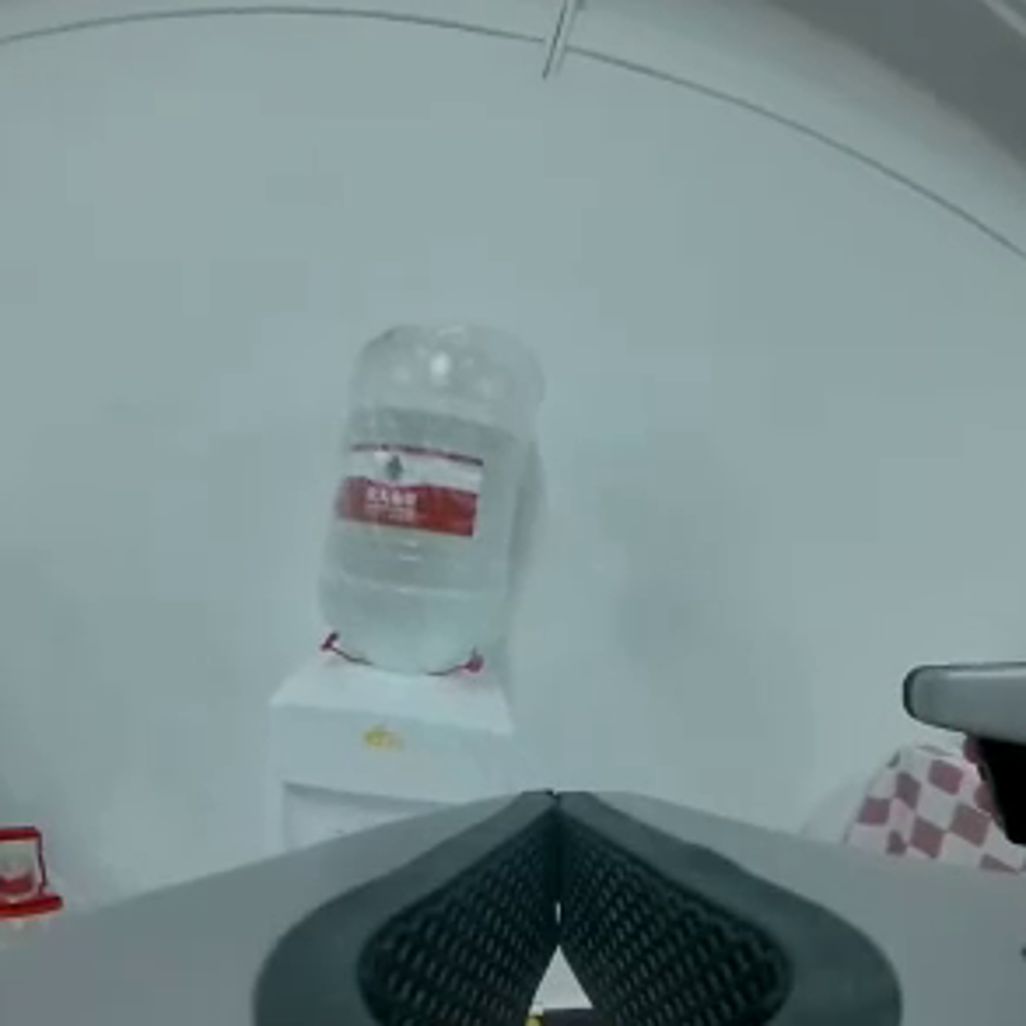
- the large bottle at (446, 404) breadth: 22 centimeters.
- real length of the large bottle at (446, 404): 44 centimeters.
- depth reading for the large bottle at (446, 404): 62 centimeters.
